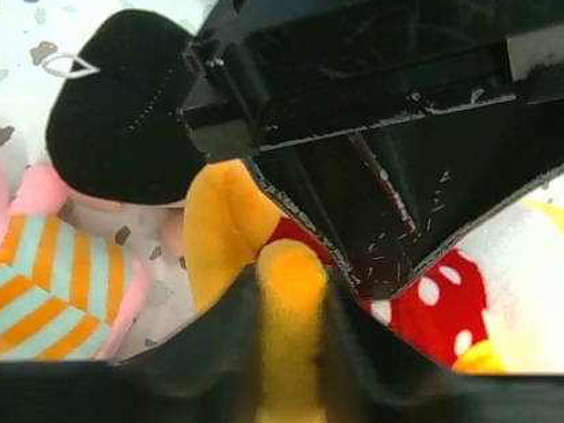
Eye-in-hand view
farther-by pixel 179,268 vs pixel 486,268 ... 18.5 centimeters.
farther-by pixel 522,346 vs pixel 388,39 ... 9.3 centimeters.
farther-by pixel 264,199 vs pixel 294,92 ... 9.2 centimeters.
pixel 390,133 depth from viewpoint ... 10.8 centimeters.
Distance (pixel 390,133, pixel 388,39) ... 4.0 centimeters.
